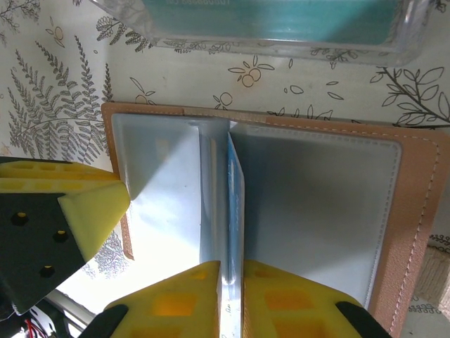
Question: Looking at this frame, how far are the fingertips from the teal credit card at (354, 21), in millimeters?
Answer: ~86mm

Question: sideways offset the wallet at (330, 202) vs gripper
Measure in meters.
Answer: right: 0.039m

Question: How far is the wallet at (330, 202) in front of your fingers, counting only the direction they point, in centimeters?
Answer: ~2.0cm

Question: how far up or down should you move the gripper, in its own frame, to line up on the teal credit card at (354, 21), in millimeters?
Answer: up: 77mm

